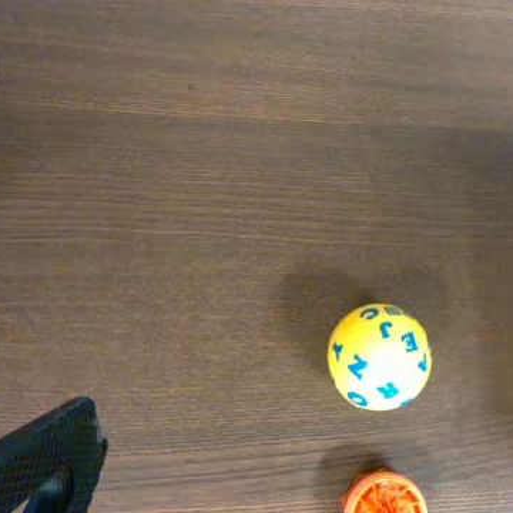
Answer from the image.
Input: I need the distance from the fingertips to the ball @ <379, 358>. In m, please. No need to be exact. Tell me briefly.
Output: Measured from the fingertips, the ball @ <379, 358> is 0.18 m away.
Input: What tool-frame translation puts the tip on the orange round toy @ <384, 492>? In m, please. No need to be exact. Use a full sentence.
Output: My fingers reach the orange round toy @ <384, 492> once I move 0.04 m right, 0.19 m down and 0.12 m forward.
